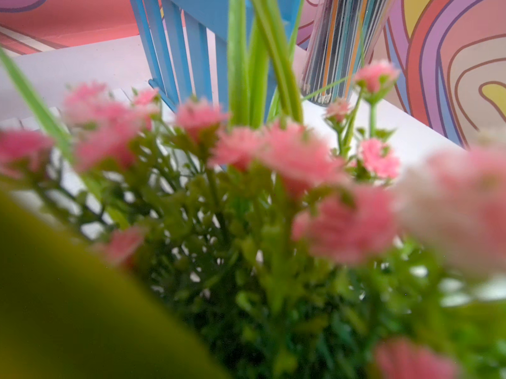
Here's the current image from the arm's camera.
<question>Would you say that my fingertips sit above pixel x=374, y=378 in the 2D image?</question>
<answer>yes</answer>
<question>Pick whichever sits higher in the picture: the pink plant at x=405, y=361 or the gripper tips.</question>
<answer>the gripper tips</answer>
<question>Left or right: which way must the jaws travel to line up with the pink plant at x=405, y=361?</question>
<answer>right</answer>
